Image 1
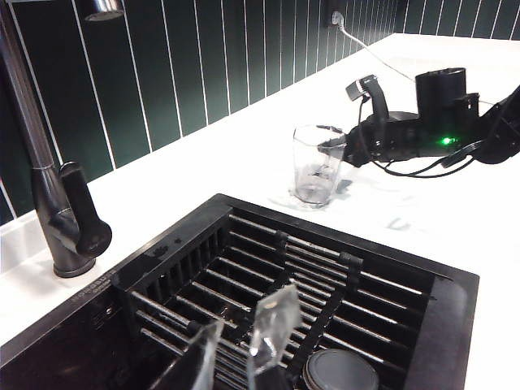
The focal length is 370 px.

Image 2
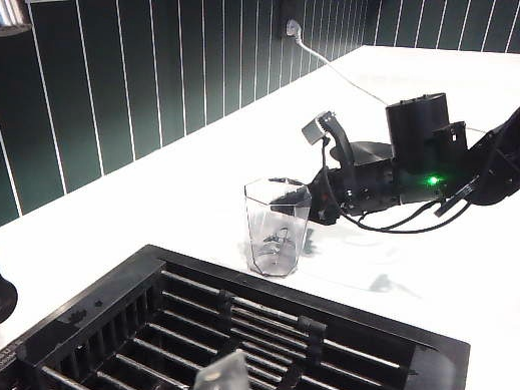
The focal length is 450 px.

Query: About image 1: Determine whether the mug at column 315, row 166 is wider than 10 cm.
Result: no
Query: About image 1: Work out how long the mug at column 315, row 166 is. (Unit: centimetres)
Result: About 12.4 cm, I think.
